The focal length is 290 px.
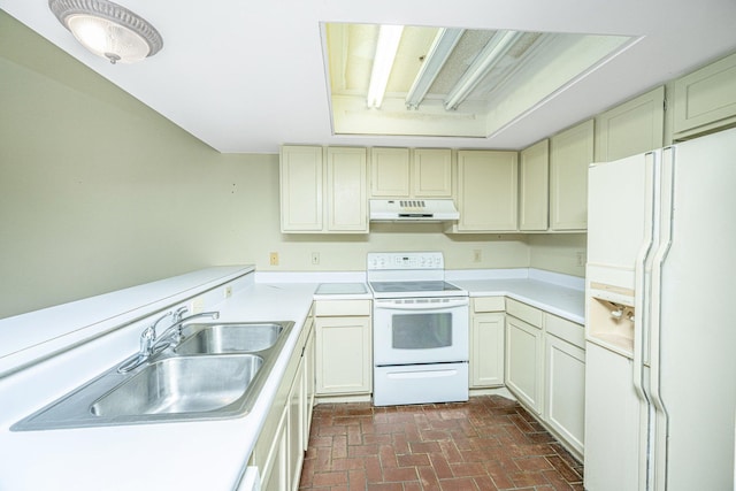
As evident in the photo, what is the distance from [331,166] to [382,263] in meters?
1.04

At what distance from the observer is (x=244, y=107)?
183 centimetres

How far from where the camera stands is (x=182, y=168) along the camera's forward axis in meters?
2.61

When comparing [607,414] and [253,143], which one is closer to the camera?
[607,414]

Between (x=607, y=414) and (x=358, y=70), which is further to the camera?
(x=358, y=70)

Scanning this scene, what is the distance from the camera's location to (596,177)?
55.6 inches

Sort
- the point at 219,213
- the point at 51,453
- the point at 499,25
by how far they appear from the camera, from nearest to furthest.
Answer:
the point at 51,453, the point at 499,25, the point at 219,213

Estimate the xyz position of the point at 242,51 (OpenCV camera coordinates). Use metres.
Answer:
(-0.54, -0.84, 1.27)

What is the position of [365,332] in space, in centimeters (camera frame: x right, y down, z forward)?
(-2, 71, 237)

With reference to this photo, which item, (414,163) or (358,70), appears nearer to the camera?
(358,70)

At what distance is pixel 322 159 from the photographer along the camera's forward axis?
2566 millimetres

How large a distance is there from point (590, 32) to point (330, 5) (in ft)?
3.49

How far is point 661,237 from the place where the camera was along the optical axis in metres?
1.14

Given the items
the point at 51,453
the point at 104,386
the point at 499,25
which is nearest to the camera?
the point at 51,453

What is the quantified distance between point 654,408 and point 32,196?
3.01 m

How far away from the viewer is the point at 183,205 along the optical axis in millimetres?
2643

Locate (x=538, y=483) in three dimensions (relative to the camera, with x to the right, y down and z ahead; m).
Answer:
(0.94, 1.31, 1.61)

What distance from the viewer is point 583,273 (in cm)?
236

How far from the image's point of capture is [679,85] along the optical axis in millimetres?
1452

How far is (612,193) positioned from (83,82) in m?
2.90

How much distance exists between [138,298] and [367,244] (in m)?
1.89

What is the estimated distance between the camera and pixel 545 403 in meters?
1.97

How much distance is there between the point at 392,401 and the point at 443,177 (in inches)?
77.0
